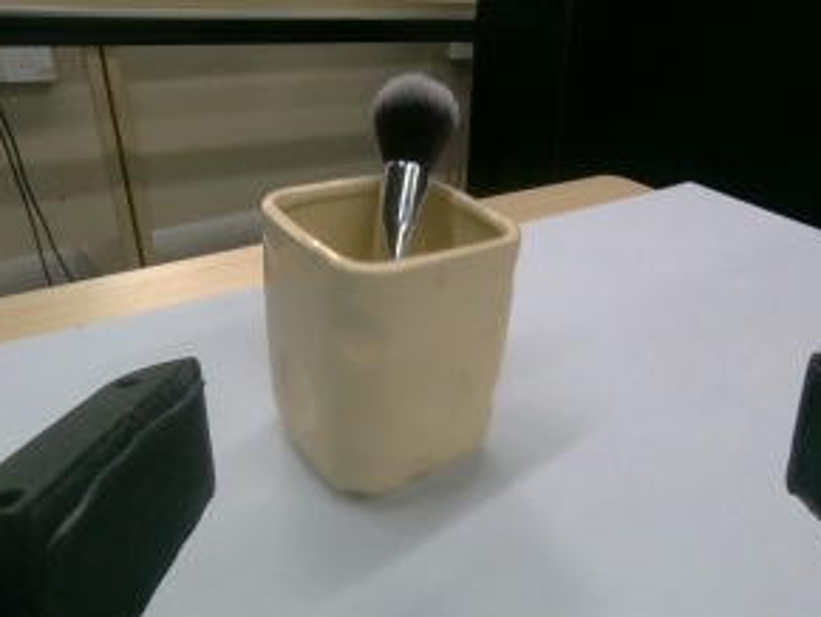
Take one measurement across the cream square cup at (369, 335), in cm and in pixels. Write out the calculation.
Actual size ≈ 9.4 cm
Edge pixels: (270, 335), (505, 335)
Size in the image = 505 − 270 = 235 px
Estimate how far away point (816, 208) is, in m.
0.980
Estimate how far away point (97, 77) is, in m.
1.201
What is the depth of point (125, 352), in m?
0.327
